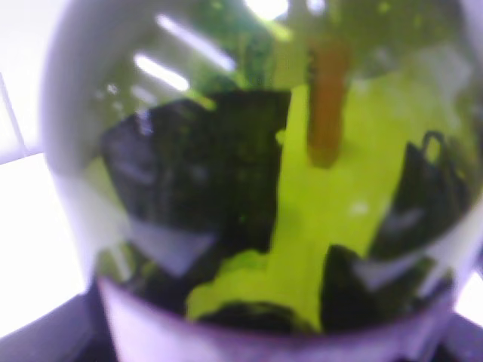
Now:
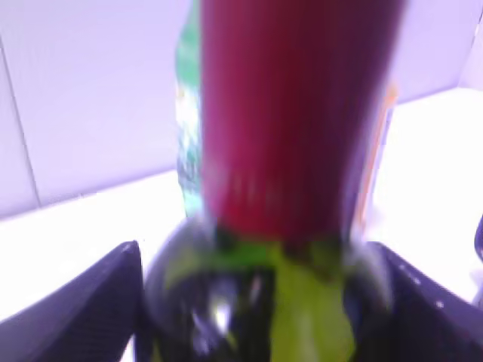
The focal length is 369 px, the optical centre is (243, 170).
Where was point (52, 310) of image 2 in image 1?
on the gripper
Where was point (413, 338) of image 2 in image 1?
on the gripper
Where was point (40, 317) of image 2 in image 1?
on the gripper
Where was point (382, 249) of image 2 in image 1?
moved
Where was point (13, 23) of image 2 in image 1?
out of view
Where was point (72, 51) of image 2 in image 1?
out of view
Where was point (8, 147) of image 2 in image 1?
out of view
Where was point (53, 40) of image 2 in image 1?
out of view
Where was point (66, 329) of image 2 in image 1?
on the gripper
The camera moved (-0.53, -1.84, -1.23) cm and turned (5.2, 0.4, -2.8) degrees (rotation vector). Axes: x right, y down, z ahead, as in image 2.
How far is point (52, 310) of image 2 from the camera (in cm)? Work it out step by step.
Match in image 1: it moves with the camera, so can't triangulate
Estimated depth ≈ 7.8 cm
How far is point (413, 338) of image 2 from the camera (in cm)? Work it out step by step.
Match in image 1: it moves with the camera, so can't triangulate
Estimated depth ≈ 8.6 cm
